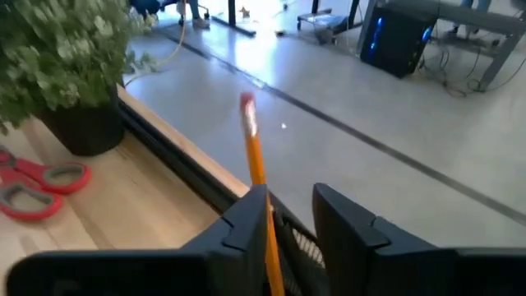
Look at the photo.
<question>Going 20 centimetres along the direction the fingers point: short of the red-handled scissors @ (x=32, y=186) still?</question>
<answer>No.</answer>
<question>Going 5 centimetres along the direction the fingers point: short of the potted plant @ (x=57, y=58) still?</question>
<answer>Yes.</answer>
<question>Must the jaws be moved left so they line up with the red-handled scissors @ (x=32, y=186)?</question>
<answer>Yes.</answer>
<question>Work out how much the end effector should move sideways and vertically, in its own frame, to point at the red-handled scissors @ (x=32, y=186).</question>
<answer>Left by 25.2 centimetres; down by 7.6 centimetres.</answer>
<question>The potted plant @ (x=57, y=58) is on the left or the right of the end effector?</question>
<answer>left</answer>
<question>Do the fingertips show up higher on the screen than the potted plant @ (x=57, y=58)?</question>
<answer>No.</answer>
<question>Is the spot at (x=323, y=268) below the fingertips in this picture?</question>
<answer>Yes.</answer>
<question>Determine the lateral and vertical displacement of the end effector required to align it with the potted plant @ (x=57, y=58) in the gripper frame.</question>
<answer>Left by 16.8 centimetres; up by 4.9 centimetres.</answer>
